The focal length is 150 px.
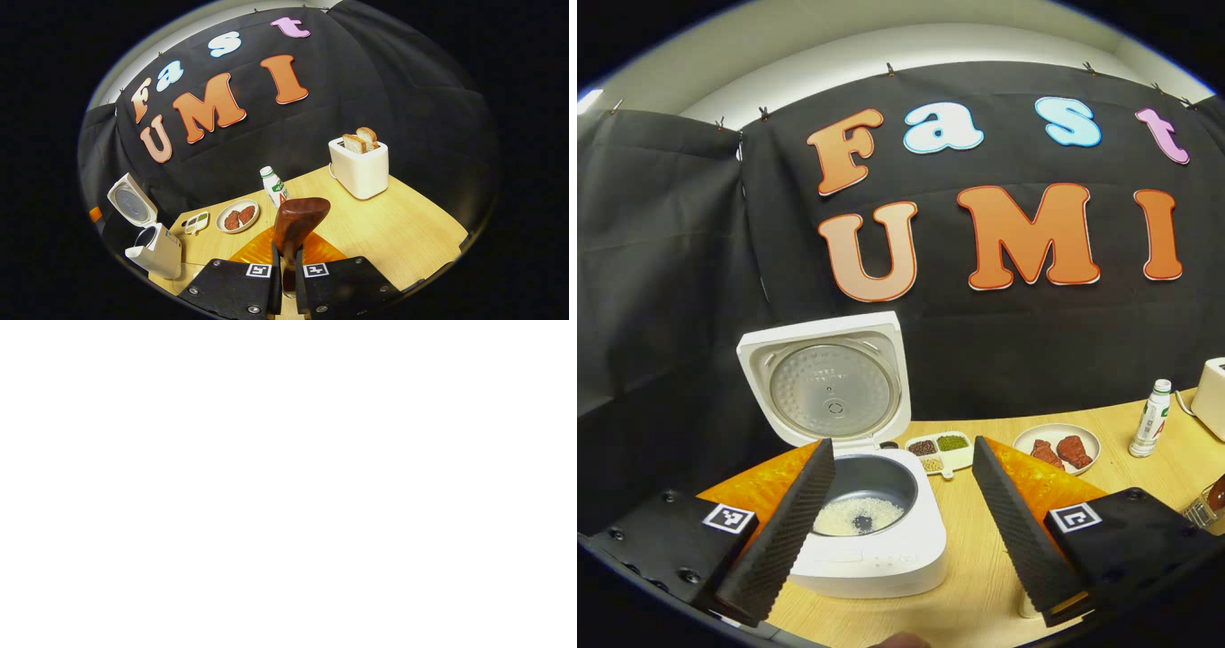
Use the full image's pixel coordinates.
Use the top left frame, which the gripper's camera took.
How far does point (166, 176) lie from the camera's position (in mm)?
688

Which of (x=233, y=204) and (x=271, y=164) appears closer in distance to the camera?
(x=233, y=204)

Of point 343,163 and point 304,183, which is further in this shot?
point 304,183

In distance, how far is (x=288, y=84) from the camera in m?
0.544

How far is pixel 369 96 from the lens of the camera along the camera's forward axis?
22.14 inches

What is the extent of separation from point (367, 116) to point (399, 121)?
22.0 centimetres

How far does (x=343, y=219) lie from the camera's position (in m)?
0.335

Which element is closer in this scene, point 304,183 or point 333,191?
point 333,191

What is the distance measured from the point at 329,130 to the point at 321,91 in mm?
217

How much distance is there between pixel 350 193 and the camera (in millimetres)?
402

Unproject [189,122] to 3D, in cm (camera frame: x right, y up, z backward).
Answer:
(-48.6, 23.6, -57.0)

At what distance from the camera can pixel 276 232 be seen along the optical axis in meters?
0.086

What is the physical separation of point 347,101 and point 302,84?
0.233 meters

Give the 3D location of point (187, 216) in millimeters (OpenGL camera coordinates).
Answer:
(-612, -376, -669)

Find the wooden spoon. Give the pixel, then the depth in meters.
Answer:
(297, 219), 0.076 meters

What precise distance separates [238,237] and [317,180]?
400 mm

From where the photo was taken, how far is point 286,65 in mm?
503

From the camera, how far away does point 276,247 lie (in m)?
0.092
